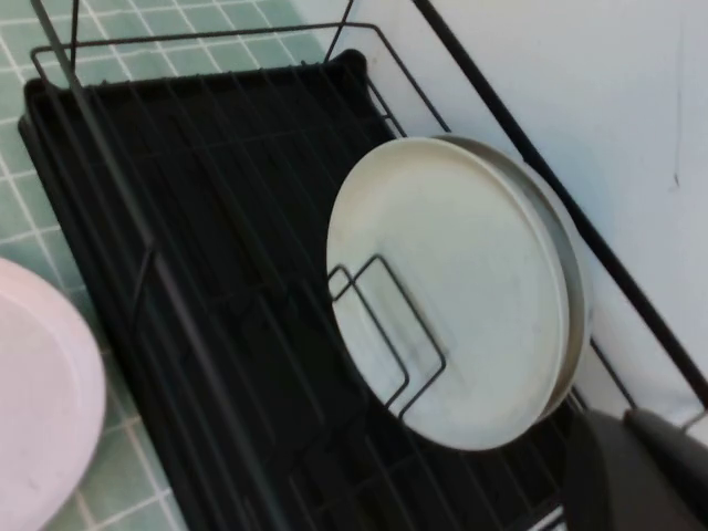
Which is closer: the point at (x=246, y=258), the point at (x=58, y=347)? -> the point at (x=58, y=347)
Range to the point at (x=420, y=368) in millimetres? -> 417 mm
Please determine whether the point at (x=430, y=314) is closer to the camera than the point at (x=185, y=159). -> yes
